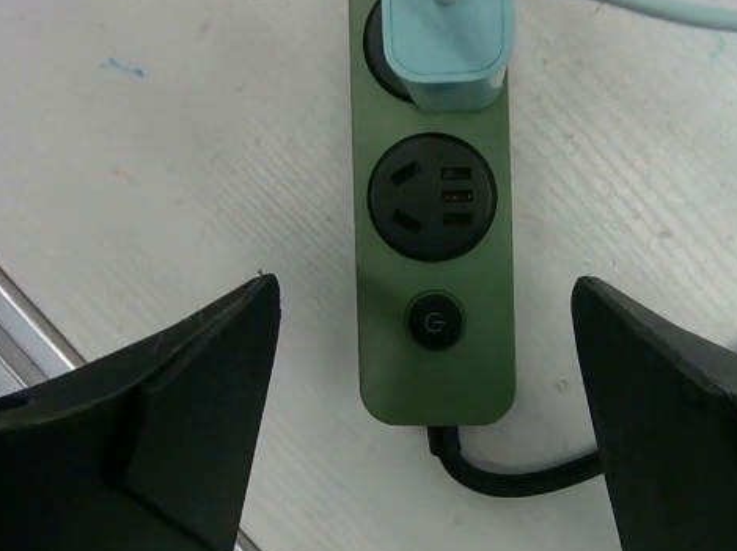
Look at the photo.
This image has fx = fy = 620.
Prompt: If y coordinates were measured upward from the bottom edge of the photo, which of the green socket strip or the light blue plug would have the smaller y?
Response: the green socket strip

Prompt: Reading the image from its top edge downward, does the light blue plug come after the green socket strip?
Response: no

